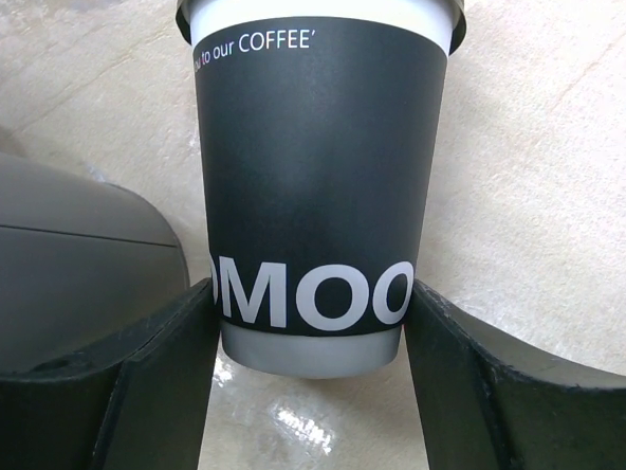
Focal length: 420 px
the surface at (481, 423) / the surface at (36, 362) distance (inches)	4
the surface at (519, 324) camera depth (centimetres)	16
